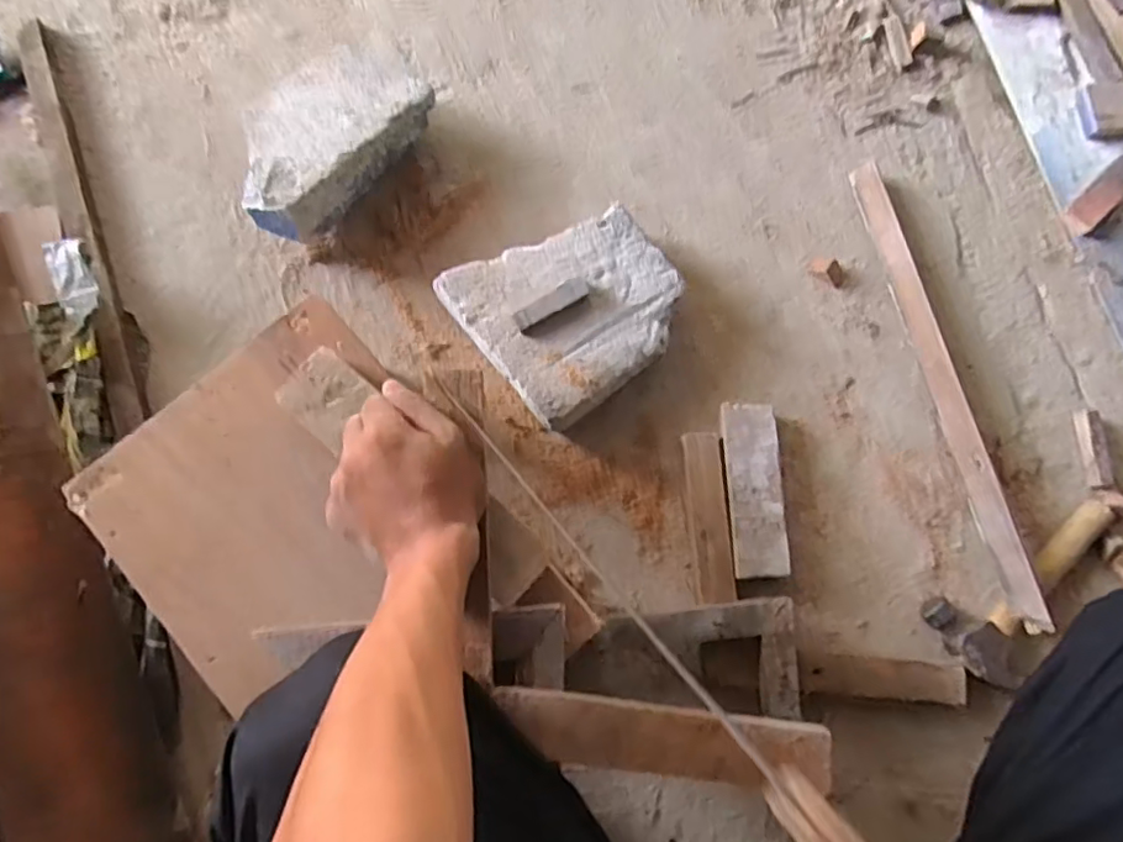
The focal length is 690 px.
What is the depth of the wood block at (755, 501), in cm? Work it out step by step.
Edges: (745, 403), (762, 579)
Real size: about 17.8 cm
Size in the image = sqrt((762 - 745)^2 + (579 - 403)^2) = 177 px
Depth = focal length * real size / size in the image = 690 * 17.8 / 177 = 69.4 cm
